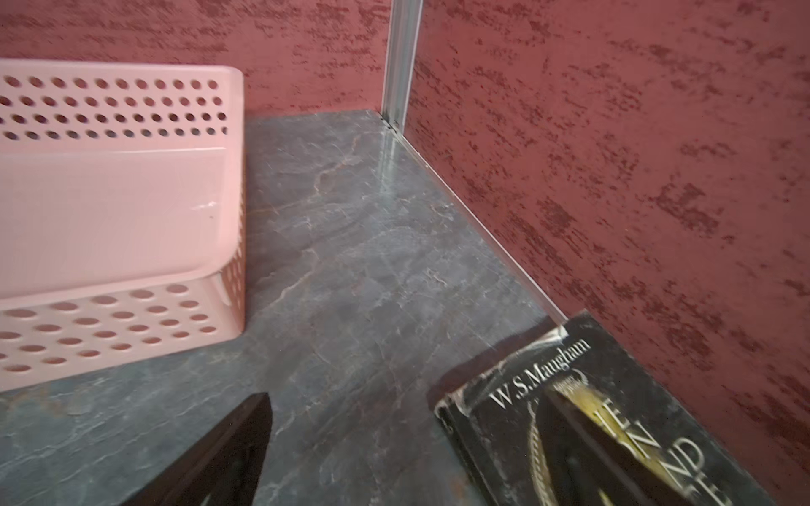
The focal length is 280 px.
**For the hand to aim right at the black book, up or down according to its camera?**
down

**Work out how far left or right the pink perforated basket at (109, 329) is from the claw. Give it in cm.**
left 15.8cm

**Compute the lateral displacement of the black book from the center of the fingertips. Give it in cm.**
right 6.4cm

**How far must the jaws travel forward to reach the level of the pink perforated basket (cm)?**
approx. 5.5cm

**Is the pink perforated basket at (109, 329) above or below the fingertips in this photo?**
above

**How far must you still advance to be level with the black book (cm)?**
approx. 4.7cm

